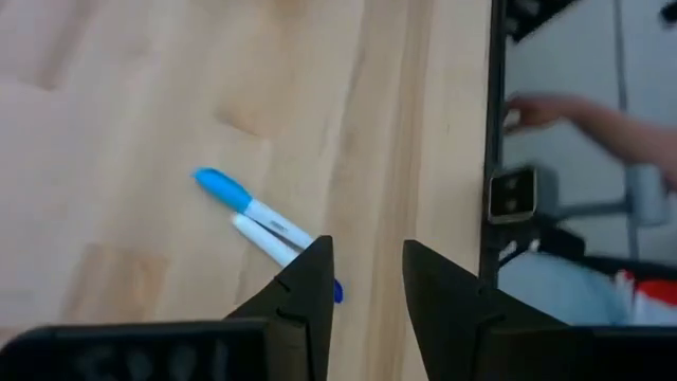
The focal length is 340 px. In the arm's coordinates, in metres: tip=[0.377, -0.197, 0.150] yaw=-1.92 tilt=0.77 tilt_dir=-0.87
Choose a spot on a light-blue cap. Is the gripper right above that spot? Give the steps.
Light-blue cap: pixel (224, 191)
Spot straight below the gripper: (271, 277)
Offset right in the image ≈ -0.036 m
Offset up in the image ≈ 0.052 m
Image right, in the arm's axes = (cos(yaw), sin(yaw)) = (cos(-1.92), sin(-1.92)) = (-0.342, -0.940)
Image up, in the arm's axes = (-sin(yaw), cos(yaw)) = (0.940, -0.342)
Move = offset right × image right + offset up × image up = -0.036 × (-0.342, -0.940) + 0.052 × (0.940, -0.342) = (0.061, 0.016) m
Goal = tip + move = (0.377, -0.197) + (0.061, 0.016) = (0.438, -0.181) m
Distance to move = √(0.061² + 0.016²) = 0.063 m
Lined up (within 0.02 m)? 0.063 ≥ 0.02, so no
